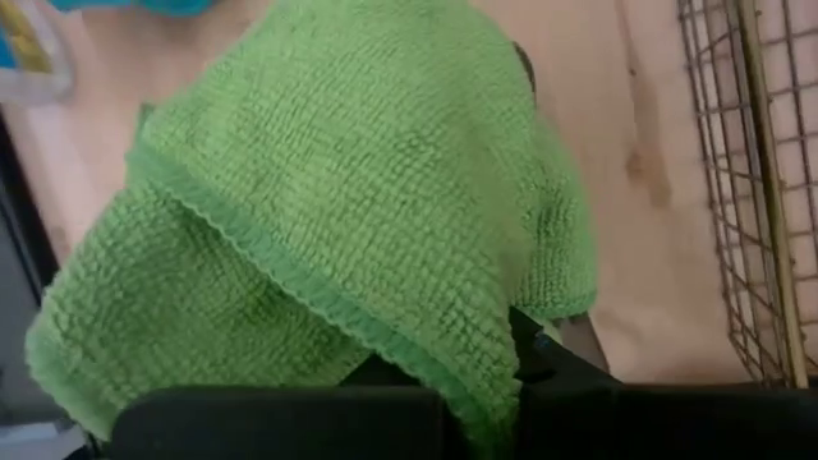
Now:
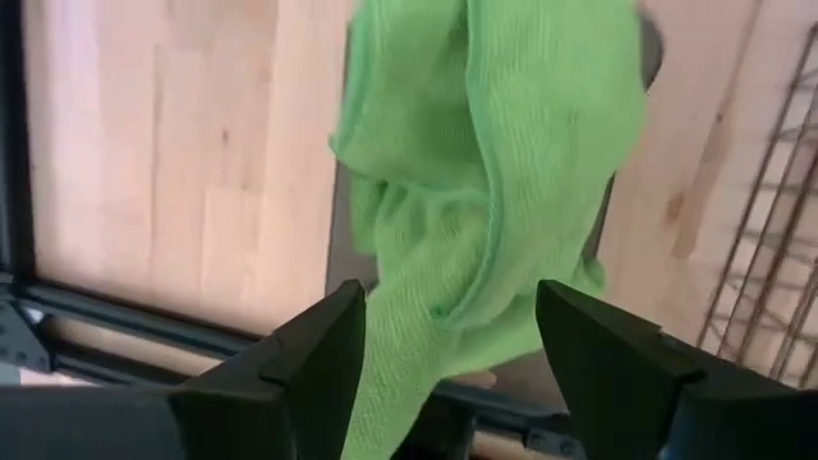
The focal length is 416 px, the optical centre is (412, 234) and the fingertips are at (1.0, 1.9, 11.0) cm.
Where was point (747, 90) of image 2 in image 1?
[642, 40]
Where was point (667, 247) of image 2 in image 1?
[647, 201]
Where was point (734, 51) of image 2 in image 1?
[615, 14]
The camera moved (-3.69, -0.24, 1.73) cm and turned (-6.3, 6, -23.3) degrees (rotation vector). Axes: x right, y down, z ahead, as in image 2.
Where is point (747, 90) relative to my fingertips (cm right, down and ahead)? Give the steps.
Match in image 1: (642, 40)
Lens distortion: small
Without the rotation = (642, 40) rotated by (6.3, -6, 23.3) degrees = (662, 96)
Shift in x = 662 - 747 = -85 px
Pixels from centre = 662 - 412 = 250 px
Depth = (focal length · move right - pixels from centre · move ahead) / shift = (416 · (-3.69) - 250 · 1.73) / (-85) = (-1535.04 - 432.5) / (-85) = -1967.54 / (-85) = 23.1 cm
Right of the camera ≈ 18.9 cm
Down from the camera ≈ -8.2 cm
From the fingertips = (right, down, depth) - fingertips = (18.9, -8.2, 23.1) - (1.0, 1.9, 11.0) = (17.9, -10.1, 12.1) cm
Between the fingers? no
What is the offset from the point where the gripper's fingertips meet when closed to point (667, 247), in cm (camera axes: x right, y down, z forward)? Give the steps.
Match in image 1: (647, 201)
Lens distortion: small
Without the rotation = (647, 201) rotated by (6.3, -6, 23.3) degrees = (597, 242)
Shift in x = 597 - 667 = -70 px
Pixels from centre = 597 - 412 = 185 px
Depth = (focal length · move right - pixels from centre · move ahead) / shift = (416 · (-3.69) - 185 · 1.73) / (-70) = (-1535.04 - 320.05) / (-70) = -1855.09 / (-70) = 26.5 cm
Right of the camera ≈ 16.4 cm
Down from the camera ≈ 0.8 cm
From the fingertips = (right, down, depth) - fingertips = (16.4, 0.8, 26.5) - (1.0, 1.9, 11.0) = (15.4, -1.1, 15.5) cm
Between the fingers? no
